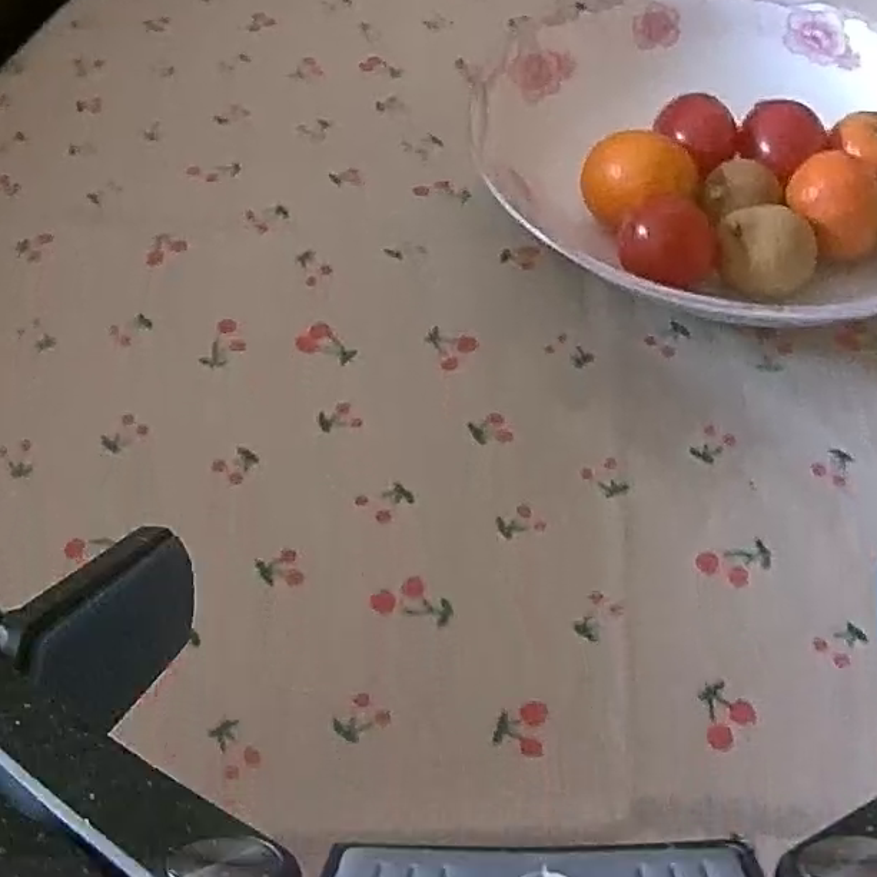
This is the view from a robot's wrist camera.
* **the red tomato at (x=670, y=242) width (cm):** 2.9
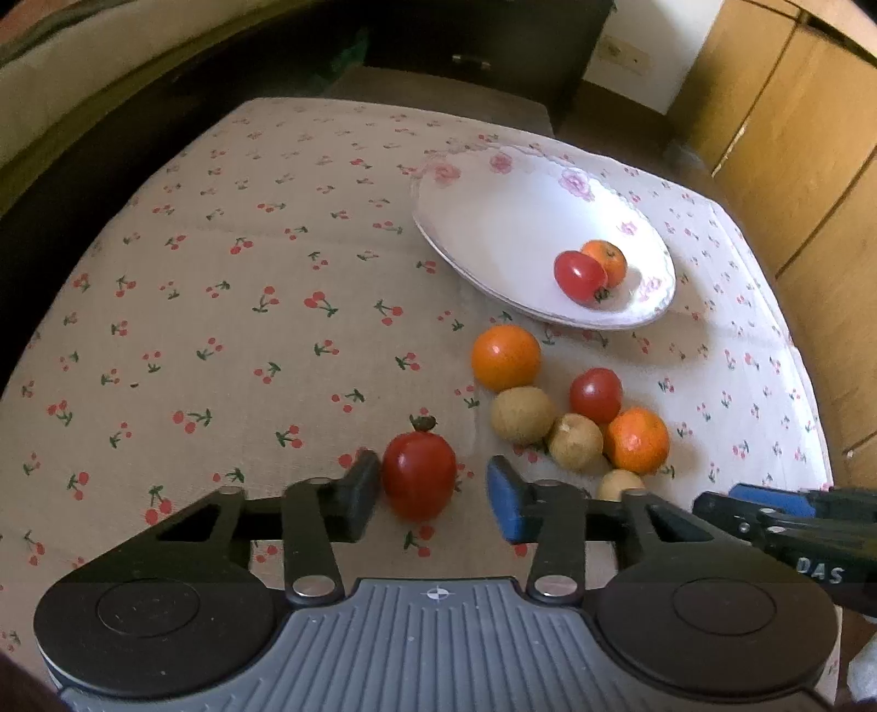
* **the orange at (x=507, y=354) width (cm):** 3.4
